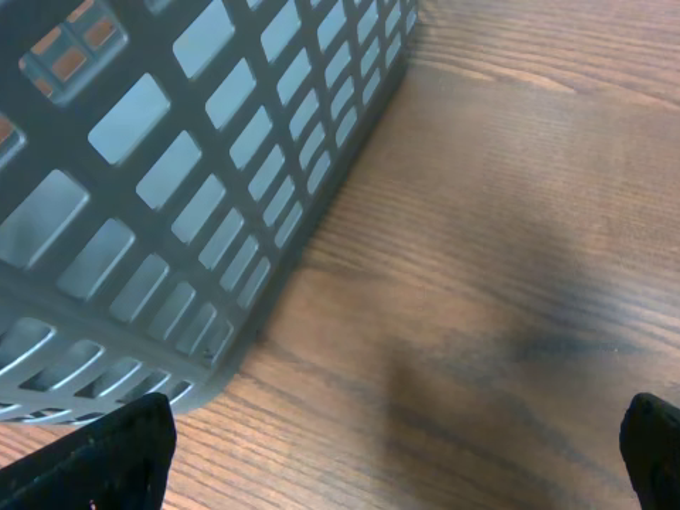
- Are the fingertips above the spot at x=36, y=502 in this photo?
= yep
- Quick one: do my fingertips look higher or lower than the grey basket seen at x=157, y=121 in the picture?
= lower
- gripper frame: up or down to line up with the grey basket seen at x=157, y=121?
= up
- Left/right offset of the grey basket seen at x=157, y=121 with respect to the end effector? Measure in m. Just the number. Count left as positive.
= 0.070
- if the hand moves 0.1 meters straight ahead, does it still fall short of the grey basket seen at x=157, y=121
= nope
